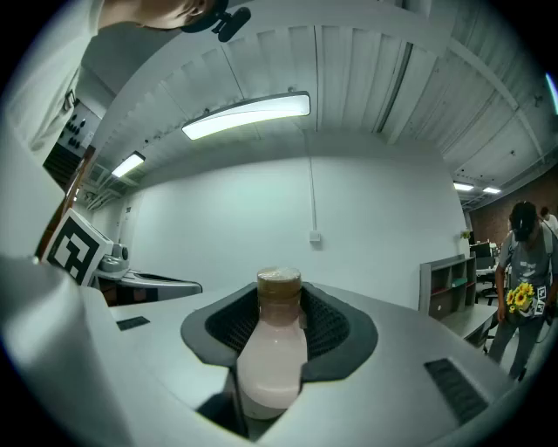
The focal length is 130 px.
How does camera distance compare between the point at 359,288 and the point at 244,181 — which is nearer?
the point at 359,288

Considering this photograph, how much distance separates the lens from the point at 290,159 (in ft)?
4.556

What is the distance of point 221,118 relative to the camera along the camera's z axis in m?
0.942

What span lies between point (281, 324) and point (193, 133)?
5.326 ft

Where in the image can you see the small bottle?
(272,350)

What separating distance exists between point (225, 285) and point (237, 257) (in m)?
0.302

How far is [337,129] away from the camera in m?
1.386

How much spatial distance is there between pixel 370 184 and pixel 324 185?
1.543ft

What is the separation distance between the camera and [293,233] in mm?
1163

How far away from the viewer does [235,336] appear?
67 mm

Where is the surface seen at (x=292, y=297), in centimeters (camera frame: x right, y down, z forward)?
(0.9, 5.7, 9.0)

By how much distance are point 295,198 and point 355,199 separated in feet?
1.870

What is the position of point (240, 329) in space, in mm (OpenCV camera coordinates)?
(-27, 74, 73)

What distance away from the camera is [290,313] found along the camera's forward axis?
0.091 metres

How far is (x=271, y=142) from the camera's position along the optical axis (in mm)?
1523

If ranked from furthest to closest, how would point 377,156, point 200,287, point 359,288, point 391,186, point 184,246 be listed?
1. point 184,246
2. point 377,156
3. point 391,186
4. point 359,288
5. point 200,287

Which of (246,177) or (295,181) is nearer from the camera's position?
(295,181)

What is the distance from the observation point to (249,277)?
3.731 ft
